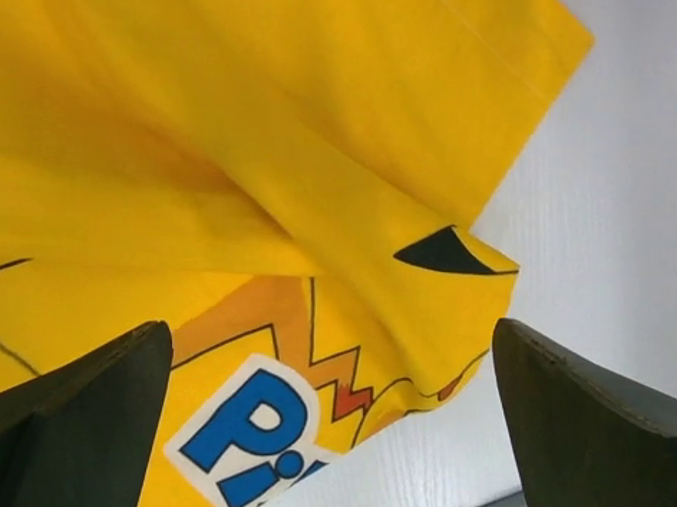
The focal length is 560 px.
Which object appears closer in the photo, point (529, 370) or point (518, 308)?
point (529, 370)

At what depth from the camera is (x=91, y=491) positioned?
0.10 metres

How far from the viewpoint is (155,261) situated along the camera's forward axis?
9.59 inches

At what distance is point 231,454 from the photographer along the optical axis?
0.31 meters

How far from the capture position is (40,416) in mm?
83

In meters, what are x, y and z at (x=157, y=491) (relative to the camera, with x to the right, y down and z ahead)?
(-0.099, 0.130, 0.299)

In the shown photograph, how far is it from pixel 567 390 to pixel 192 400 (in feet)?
0.75

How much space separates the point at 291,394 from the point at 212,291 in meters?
0.07

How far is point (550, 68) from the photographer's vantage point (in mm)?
303

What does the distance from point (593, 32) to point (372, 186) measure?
0.537 feet

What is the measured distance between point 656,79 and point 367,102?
17.8cm

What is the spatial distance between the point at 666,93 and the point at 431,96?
0.500 ft

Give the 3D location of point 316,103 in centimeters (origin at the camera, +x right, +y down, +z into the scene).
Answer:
(-1.1, -7.2, 27.0)

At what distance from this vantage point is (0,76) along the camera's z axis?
22.7 cm

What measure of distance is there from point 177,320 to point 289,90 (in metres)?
0.12

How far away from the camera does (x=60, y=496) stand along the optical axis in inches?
3.51

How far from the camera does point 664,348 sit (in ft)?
1.28

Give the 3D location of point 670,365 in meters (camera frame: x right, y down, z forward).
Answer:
(0.234, 0.079, 0.396)

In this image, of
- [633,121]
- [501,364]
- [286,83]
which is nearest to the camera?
[501,364]

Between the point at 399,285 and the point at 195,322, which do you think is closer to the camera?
the point at 399,285

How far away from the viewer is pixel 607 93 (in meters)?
0.32

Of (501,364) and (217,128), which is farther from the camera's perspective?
(217,128)

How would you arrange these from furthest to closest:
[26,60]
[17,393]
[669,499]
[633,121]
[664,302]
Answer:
1. [664,302]
2. [633,121]
3. [26,60]
4. [17,393]
5. [669,499]
